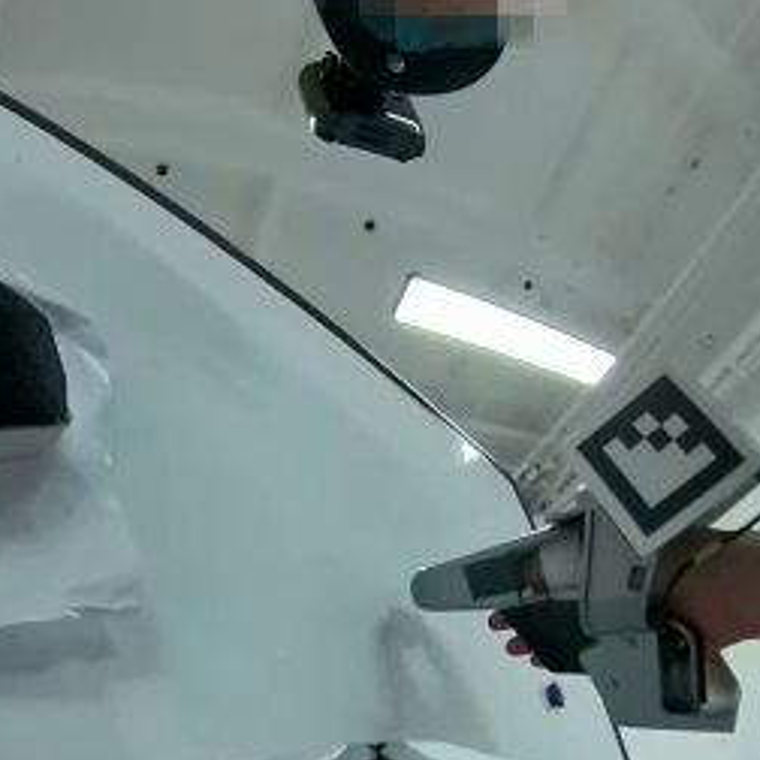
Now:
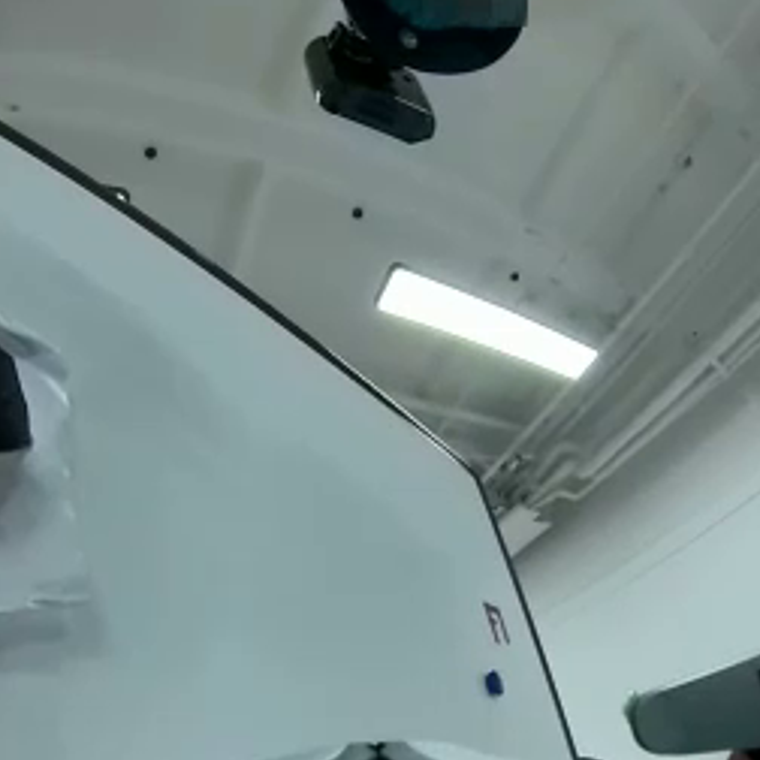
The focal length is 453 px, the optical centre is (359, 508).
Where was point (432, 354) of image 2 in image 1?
[448, 364]
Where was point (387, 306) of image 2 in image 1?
[404, 315]
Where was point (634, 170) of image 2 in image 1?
[644, 174]
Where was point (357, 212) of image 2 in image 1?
[369, 224]
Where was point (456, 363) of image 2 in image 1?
[472, 373]
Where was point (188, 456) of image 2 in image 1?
[239, 448]
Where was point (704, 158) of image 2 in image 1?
[712, 159]
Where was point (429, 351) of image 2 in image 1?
[447, 361]
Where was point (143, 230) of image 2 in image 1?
[175, 219]
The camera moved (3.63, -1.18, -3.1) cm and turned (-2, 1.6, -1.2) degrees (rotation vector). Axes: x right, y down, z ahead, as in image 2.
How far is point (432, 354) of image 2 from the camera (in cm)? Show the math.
Same point in image 1: (448, 364)
Lens distortion: small
Without the rotation = (448, 364) rotated by (2, -1.6, 1.2) degrees = (439, 349)
Parallax in x = 439 - 432 = 7 px, too small to triangulate
Depth ≈ 292.4 cm
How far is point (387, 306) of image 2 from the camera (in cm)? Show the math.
Same point in image 1: (404, 315)
Lens distortion: too large to triangulate
Depth ≈ 174.5 cm
